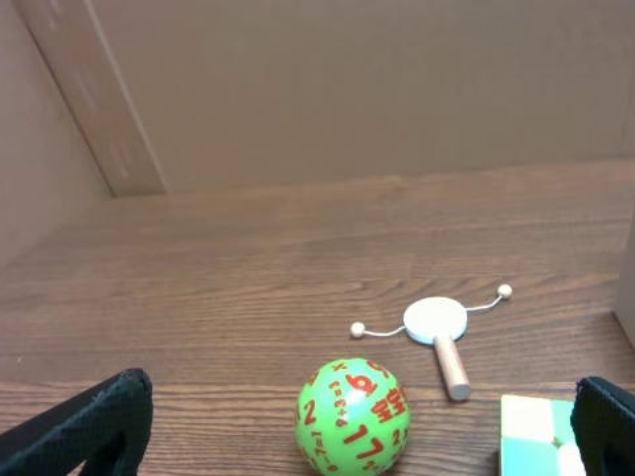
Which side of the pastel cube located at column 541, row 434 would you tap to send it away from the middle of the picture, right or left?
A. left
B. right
A
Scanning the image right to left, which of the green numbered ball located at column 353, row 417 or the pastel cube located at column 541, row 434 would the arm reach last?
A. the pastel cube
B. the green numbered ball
B
